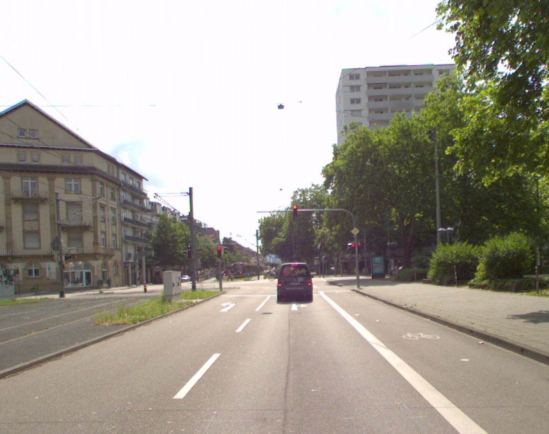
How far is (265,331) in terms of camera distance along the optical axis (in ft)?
37.3

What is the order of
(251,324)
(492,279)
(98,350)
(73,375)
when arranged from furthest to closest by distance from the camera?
(492,279) → (251,324) → (98,350) → (73,375)

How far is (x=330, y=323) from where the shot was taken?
1265cm

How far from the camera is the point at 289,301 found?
22425mm

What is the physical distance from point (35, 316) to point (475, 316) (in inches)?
604

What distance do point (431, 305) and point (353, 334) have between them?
21.0 feet

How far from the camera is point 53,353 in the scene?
331 inches

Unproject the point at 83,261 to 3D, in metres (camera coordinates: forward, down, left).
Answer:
(62.09, 6.03, 24.99)

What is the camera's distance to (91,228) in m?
63.0

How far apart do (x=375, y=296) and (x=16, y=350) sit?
16764 millimetres

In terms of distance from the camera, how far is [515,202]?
154 ft

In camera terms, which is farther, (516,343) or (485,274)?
(485,274)

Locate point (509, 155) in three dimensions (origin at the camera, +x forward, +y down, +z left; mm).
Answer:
(16434, -2087, -8310)

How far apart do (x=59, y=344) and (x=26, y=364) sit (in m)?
2.13

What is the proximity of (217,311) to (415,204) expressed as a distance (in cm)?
3551

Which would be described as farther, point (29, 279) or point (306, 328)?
point (29, 279)

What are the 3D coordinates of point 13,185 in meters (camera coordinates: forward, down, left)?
(60.39, -3.64, 32.54)

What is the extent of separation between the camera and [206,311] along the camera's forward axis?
1750cm

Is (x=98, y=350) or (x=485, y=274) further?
(x=485, y=274)

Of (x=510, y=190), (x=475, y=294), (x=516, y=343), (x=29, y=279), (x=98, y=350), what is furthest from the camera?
(x=29, y=279)

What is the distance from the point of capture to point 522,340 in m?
8.26

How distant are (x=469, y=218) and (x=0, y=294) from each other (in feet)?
147

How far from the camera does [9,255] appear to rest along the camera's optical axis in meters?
58.2
